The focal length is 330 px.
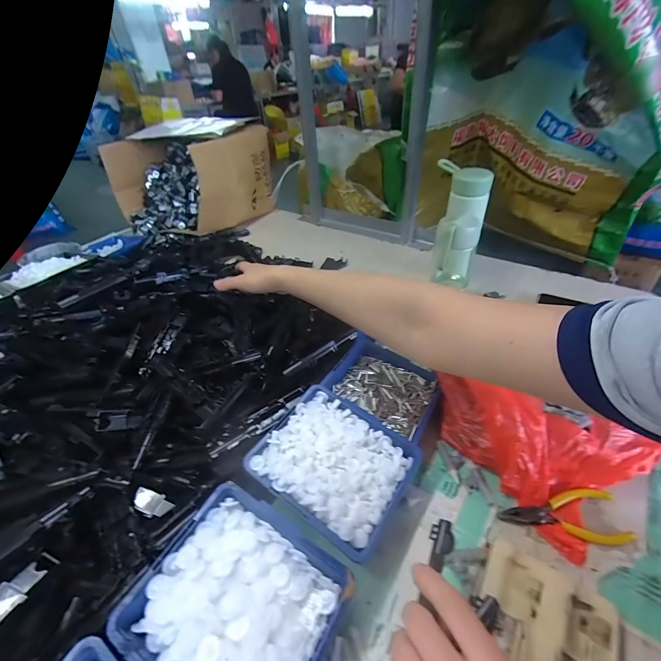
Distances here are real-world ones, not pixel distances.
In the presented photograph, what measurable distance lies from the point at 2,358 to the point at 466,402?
0.566 m

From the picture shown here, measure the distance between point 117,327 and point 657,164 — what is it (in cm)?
85.8

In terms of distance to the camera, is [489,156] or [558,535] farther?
[489,156]

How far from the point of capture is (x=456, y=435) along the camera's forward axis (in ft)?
1.236

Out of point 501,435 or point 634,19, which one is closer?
point 501,435

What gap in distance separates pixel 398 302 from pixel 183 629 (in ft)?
0.981

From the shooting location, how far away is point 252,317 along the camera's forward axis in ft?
1.643

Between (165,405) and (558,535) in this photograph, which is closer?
(558,535)

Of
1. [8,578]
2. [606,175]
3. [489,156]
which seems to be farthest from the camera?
[489,156]

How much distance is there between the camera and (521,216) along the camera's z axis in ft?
2.458

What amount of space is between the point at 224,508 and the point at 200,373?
189mm

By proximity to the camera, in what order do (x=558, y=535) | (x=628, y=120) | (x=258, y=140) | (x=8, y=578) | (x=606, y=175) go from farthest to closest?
(x=258, y=140) → (x=606, y=175) → (x=628, y=120) → (x=558, y=535) → (x=8, y=578)

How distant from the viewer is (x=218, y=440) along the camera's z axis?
1.146ft

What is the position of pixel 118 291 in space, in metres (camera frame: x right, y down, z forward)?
(-0.340, -0.062, 0.528)

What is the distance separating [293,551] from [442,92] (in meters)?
0.749

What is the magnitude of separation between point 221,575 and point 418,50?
759 mm

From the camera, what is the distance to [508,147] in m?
0.695

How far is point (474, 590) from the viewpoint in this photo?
28.6 centimetres

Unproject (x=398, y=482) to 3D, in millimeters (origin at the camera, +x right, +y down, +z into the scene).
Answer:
(67, 148, 321)

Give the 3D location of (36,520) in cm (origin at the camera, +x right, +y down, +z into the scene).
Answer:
(-25.3, 16.4, 28.4)

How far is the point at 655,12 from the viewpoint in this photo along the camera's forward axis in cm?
38.9

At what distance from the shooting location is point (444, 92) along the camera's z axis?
614mm

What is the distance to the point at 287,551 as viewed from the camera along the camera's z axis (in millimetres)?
275
